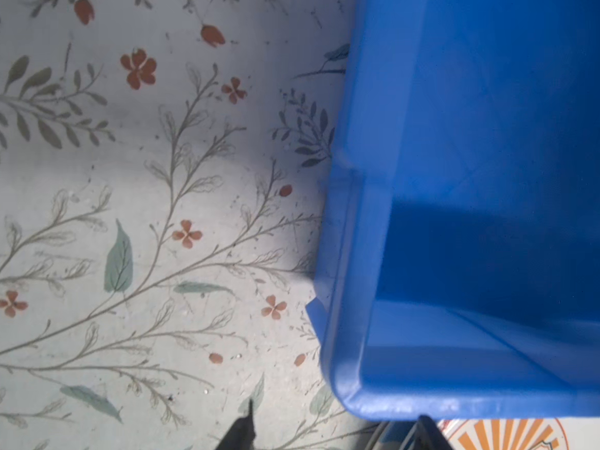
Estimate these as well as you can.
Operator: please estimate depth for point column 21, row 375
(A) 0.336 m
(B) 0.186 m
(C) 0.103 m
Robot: (B) 0.186 m
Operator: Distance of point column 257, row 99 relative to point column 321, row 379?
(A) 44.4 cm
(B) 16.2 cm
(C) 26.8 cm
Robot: (B) 16.2 cm
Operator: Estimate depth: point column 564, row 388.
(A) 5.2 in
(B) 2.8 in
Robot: (A) 5.2 in
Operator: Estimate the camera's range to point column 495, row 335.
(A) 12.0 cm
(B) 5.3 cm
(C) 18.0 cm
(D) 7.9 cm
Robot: (C) 18.0 cm
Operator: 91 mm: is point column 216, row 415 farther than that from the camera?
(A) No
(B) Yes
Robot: (B) Yes
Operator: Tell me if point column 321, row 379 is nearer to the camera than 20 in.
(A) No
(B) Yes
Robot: (B) Yes
